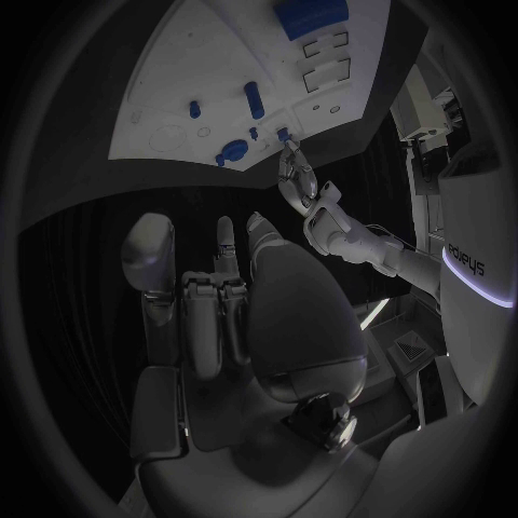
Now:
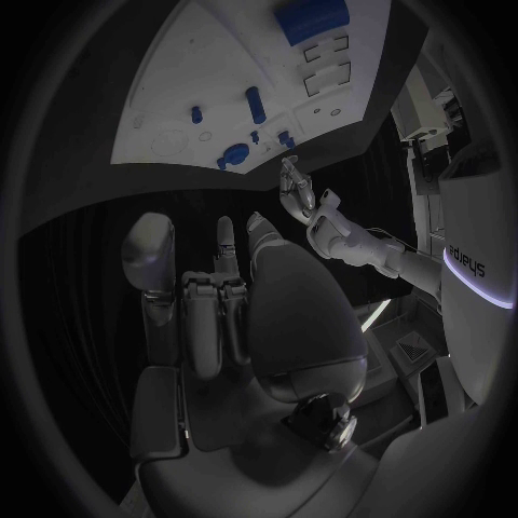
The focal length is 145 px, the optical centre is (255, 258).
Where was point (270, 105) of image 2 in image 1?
[269, 101]
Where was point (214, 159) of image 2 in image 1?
[212, 155]
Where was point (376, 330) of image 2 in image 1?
[374, 329]
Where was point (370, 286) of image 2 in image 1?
[369, 285]
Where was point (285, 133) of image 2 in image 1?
[284, 129]
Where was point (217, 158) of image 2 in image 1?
[215, 154]
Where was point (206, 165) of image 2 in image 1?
[205, 162]
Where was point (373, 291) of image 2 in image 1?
[372, 290]
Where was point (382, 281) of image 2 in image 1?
[380, 279]
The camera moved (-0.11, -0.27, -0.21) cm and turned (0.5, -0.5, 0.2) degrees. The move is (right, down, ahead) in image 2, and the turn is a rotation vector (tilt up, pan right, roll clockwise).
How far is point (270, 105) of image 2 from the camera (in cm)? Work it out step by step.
Same point in image 1: (269, 101)
Lens distortion: too large to triangulate
Depth by eye ≈ 18.6 cm
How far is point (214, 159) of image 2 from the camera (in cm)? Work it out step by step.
Same point in image 1: (212, 155)
Lens distortion: too large to triangulate
Depth by eye ≈ 30.2 cm
